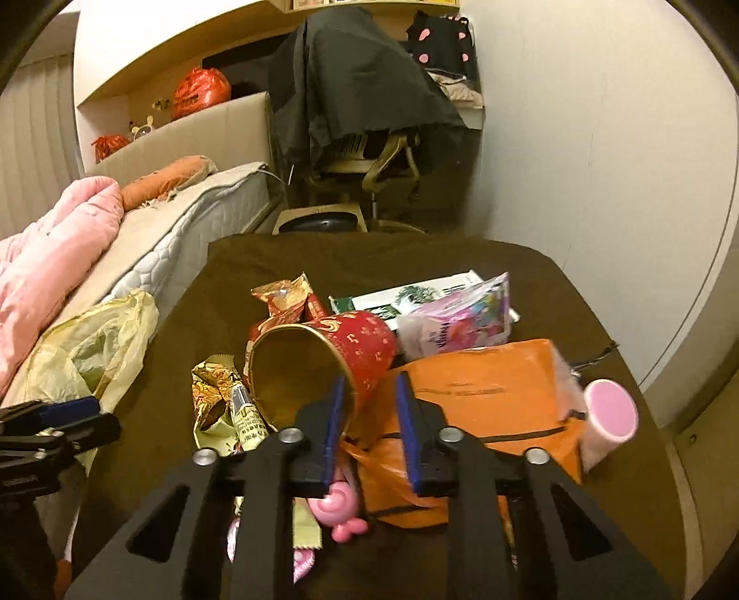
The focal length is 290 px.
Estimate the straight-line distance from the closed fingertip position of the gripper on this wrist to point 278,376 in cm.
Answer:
5.5

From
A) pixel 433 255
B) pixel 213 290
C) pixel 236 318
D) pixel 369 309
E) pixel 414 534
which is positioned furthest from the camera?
pixel 433 255

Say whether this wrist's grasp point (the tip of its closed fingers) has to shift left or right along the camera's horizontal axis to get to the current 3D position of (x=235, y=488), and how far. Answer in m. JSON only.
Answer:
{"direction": "left", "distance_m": 0.038}

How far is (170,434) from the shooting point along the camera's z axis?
168mm

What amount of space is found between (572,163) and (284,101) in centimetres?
95.5

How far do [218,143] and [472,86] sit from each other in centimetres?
116.1

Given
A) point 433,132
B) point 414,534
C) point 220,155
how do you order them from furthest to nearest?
point 220,155 > point 433,132 > point 414,534

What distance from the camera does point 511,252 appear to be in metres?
0.397

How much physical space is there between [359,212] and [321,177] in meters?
0.279

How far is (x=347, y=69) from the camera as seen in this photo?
25.43 inches

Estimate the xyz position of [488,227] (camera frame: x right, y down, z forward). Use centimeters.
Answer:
(52.8, -36.8, 115.7)

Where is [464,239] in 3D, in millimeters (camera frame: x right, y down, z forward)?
(144, -107, 409)

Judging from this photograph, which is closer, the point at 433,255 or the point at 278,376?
the point at 278,376

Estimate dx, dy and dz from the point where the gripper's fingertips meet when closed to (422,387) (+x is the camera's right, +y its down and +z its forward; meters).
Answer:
(0.033, 0.014, 0.050)

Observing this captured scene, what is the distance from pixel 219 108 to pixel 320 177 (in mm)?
607

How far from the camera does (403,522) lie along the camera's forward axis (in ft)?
0.413

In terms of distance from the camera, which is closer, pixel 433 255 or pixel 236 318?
pixel 236 318

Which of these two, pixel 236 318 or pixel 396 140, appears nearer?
pixel 236 318

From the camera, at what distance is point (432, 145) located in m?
0.868

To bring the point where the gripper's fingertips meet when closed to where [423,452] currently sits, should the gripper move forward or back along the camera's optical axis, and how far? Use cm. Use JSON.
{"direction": "back", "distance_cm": 5.8}

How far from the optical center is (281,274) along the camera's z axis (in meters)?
0.334

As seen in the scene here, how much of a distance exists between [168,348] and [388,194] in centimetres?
125.6

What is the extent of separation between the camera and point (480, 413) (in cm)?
15.3

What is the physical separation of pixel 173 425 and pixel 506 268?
420 millimetres

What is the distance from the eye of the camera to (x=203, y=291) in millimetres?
309

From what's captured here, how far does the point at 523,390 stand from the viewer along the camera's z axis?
0.157 meters

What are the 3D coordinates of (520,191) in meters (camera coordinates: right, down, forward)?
(0.511, -0.404, 0.815)
